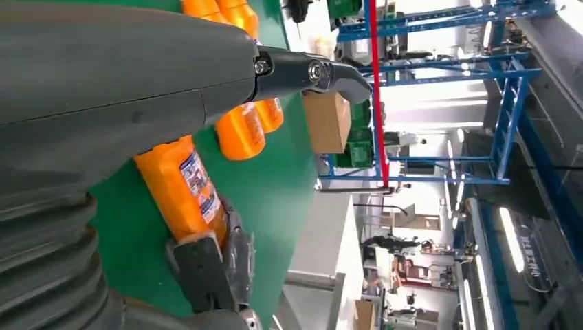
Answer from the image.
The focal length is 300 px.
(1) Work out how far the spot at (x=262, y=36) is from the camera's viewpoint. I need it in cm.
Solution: 70.0
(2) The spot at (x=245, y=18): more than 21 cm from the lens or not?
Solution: Yes.
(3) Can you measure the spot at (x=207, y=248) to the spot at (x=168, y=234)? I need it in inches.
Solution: 4.9
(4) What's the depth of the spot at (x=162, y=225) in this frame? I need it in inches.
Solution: 16.6
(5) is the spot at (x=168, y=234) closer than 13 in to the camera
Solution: No.
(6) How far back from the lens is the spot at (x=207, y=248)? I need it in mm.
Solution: 341
